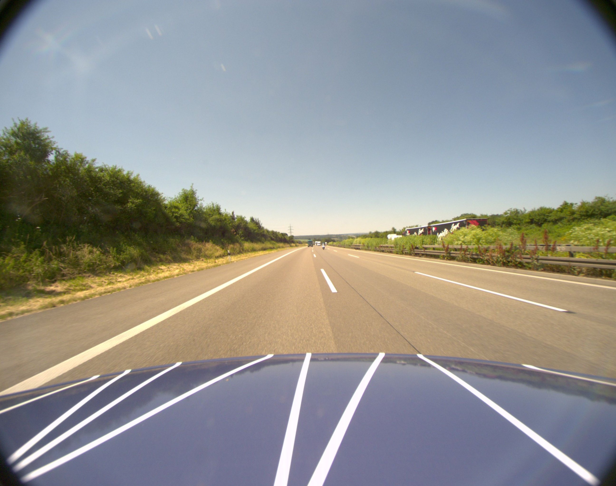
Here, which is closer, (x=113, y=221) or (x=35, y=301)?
(x=35, y=301)

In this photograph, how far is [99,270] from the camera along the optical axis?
35.0ft

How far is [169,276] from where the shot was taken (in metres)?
11.8

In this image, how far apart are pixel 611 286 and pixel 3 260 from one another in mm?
20733

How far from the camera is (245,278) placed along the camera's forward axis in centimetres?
1081

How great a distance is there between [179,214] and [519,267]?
1075 inches

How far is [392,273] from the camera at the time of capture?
10.9m

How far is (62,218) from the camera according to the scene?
11.8 metres

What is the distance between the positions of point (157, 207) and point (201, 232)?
7.60 m

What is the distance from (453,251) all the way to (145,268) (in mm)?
20843

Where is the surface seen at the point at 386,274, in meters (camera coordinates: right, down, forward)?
(3.91, 1.46, 10.89)

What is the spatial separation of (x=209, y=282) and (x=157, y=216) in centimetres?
1453

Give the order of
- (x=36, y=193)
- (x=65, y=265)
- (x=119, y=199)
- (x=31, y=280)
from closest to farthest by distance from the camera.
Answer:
(x=31, y=280) → (x=65, y=265) → (x=36, y=193) → (x=119, y=199)

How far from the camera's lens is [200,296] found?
284 inches

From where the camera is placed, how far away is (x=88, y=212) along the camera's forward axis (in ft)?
43.7

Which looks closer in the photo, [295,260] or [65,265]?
[65,265]

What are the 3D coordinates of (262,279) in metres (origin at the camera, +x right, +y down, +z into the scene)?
(-2.17, 1.61, 10.16)

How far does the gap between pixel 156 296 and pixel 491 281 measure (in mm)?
12602

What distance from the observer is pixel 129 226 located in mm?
16278

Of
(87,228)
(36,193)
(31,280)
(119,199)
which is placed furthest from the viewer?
(119,199)

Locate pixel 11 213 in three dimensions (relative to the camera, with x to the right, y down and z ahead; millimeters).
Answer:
(-13818, -1477, 10026)

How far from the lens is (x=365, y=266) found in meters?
14.7

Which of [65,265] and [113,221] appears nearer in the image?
[65,265]
